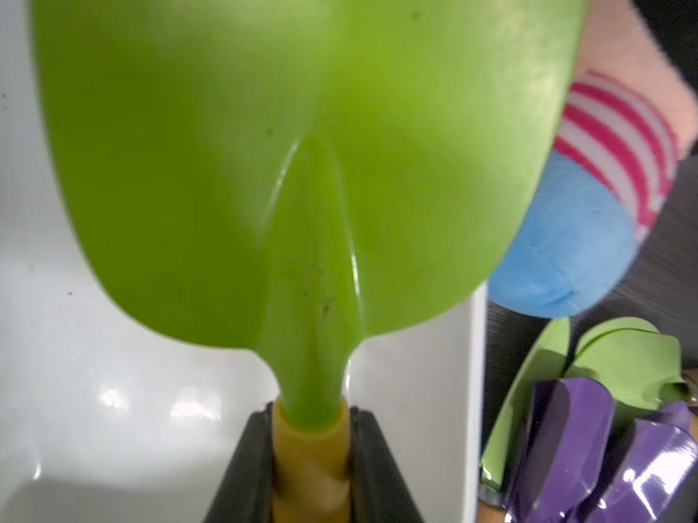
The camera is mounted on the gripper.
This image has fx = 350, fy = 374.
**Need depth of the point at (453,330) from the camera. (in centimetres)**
11.3 cm

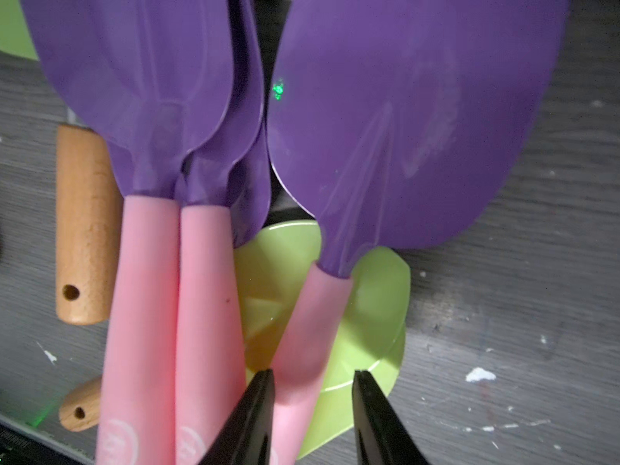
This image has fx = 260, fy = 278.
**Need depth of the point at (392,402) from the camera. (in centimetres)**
12.3 cm

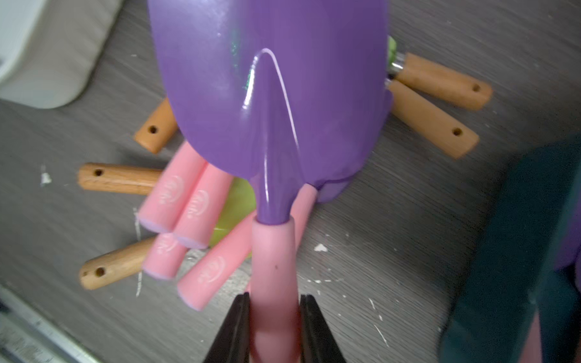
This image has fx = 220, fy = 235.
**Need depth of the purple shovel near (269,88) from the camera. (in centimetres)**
7.1 cm

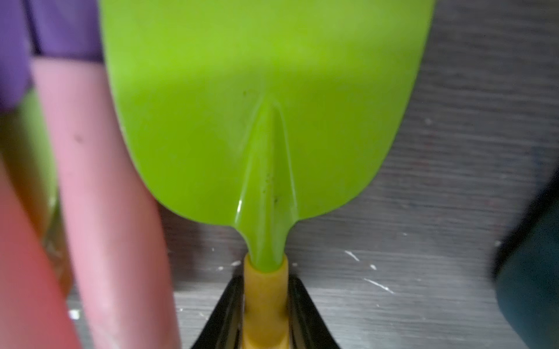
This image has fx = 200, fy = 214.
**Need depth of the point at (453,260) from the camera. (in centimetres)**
8.8 cm

